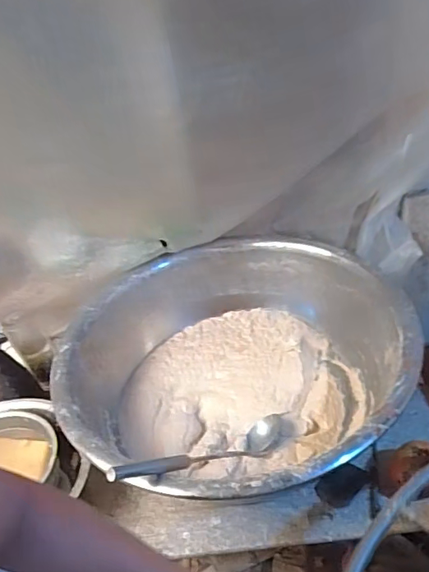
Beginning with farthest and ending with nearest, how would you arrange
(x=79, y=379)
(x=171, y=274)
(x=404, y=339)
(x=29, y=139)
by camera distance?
(x=171, y=274)
(x=29, y=139)
(x=79, y=379)
(x=404, y=339)

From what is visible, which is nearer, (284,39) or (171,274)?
(284,39)

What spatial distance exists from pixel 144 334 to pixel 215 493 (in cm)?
50.8

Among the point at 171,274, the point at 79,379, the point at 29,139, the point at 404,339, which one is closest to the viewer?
the point at 404,339

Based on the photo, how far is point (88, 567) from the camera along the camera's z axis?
346 millimetres

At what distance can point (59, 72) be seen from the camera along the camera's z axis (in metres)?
0.900

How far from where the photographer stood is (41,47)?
880mm

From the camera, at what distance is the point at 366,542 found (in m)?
0.515

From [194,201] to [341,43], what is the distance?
1.146 ft

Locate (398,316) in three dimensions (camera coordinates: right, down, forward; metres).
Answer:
(0.314, 0.059, 0.843)

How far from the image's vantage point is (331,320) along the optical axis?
1.032m

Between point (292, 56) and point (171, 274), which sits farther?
point (171, 274)

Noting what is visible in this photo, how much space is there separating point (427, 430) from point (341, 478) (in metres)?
0.190

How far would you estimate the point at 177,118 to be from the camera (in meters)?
0.925

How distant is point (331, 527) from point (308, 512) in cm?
4.5

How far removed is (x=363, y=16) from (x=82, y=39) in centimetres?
41.4

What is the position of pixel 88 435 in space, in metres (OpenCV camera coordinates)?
(-0.186, 0.226, 0.729)

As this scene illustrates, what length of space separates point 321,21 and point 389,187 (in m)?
0.284

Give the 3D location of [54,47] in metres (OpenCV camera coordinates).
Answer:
(-0.232, -0.334, 0.879)

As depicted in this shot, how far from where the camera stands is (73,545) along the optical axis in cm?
34.6

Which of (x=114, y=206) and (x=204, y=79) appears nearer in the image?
(x=204, y=79)

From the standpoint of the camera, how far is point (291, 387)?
3.071 ft

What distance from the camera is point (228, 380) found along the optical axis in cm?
98.0
